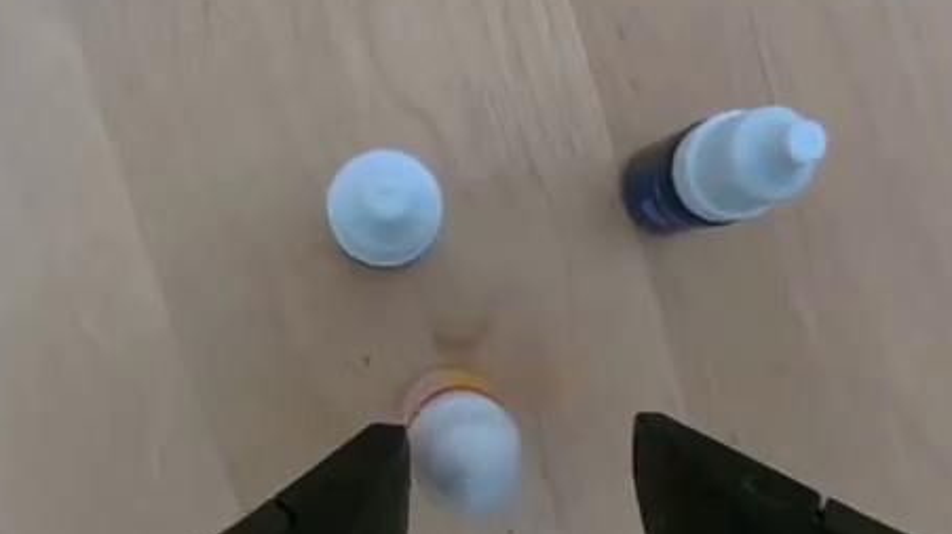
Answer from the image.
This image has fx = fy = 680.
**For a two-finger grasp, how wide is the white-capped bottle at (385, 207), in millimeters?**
About 17 millimeters, judging by the image.

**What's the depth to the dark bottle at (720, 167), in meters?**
The depth is 0.102 meters.

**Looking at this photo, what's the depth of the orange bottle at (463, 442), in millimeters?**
Around 96 millimeters.

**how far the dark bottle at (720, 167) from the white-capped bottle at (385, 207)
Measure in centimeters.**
They're about 5.2 centimeters apart.

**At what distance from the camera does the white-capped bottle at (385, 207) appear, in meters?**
That's 0.090 meters.

